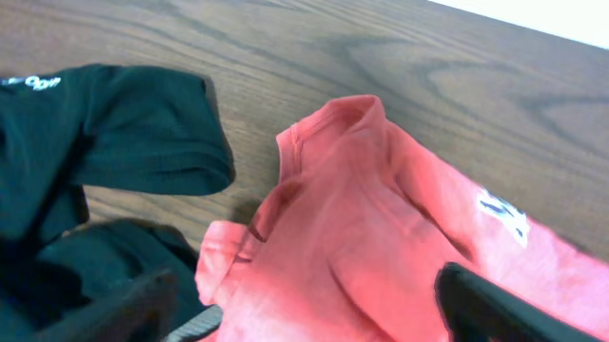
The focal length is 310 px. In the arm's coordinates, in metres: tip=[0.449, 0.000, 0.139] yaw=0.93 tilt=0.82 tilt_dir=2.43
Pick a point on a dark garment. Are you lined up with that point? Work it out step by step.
Dark garment: at (108, 126)
Going straight down, the gripper lands at: (292, 284)
Gap right in the picture: about -0.142 m
Gap up in the picture: about 0.112 m
Picture right, in the arm's axes = (cos(yaw), sin(yaw)) = (cos(0.93), sin(0.93)) = (0.598, 0.802)
Picture up, in the arm's axes = (-sin(yaw), cos(yaw)) = (-0.802, 0.598)
Move = gap right * picture right + gap up * picture up = -0.142 * (0.598, 0.802) + 0.112 * (-0.802, 0.598) = (-0.175, -0.047) m
Goal = tip + move = (0.449, 0.000) + (-0.175, -0.047) = (0.274, -0.047) m
Distance to move = sqrt((-0.175)^2 + (-0.047)^2) = 0.181 m
Lined up (within 0.02 m)? 0.181 >= 0.02, so no
